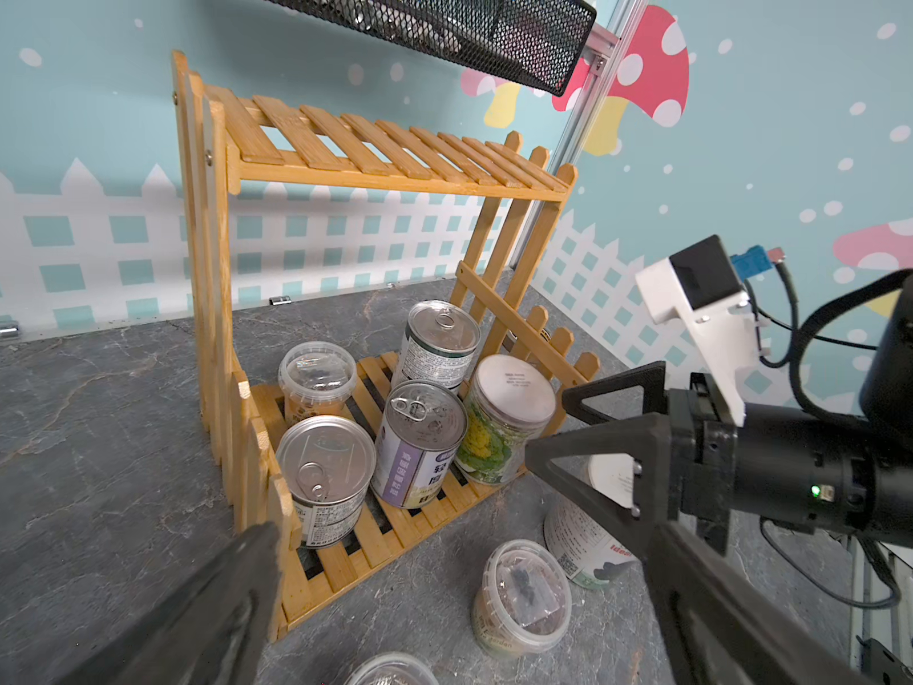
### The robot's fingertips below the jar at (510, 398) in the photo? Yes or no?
Yes.

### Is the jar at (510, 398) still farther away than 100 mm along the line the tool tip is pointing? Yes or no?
yes

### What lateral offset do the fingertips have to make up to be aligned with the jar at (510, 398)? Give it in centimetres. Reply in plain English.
To line the gripper up with the jar at (510, 398), it needs to move 5.1 cm right.

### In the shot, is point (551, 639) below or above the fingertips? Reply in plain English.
In the shot, point (551, 639) is below the fingertips.

